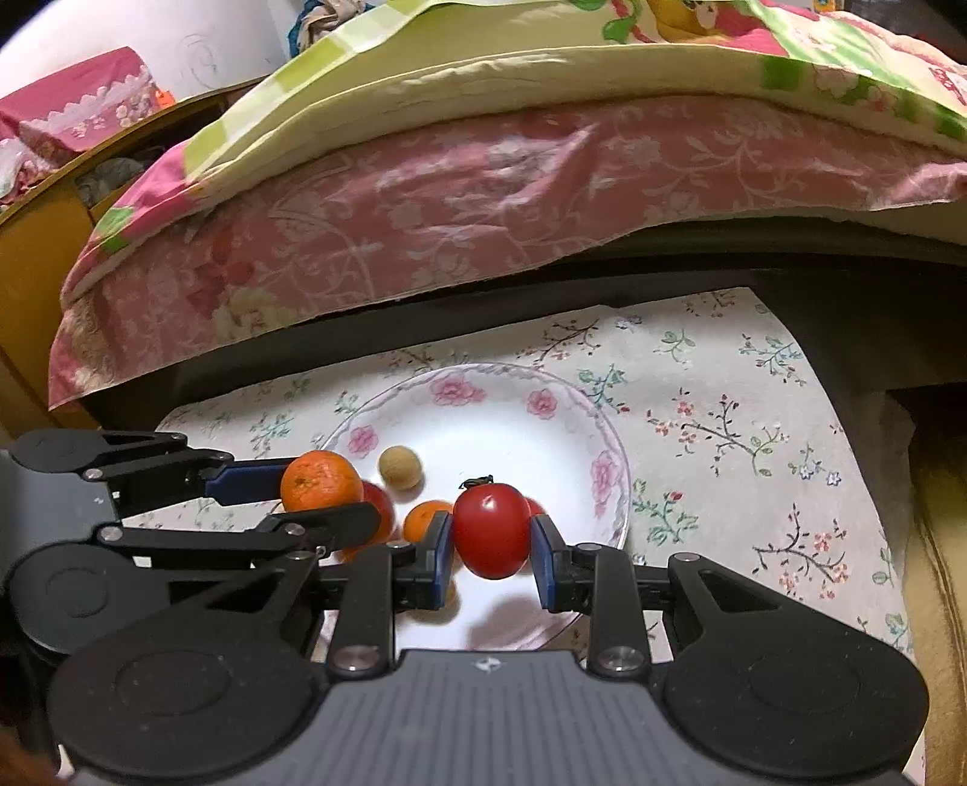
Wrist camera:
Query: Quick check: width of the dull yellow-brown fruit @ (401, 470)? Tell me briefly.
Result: The dull yellow-brown fruit @ (401, 470): about 2.3 cm.
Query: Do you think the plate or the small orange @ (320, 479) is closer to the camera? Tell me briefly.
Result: Closer: the small orange
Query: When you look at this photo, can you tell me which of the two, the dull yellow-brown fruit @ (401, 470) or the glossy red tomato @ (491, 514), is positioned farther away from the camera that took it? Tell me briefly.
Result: The dull yellow-brown fruit is further.
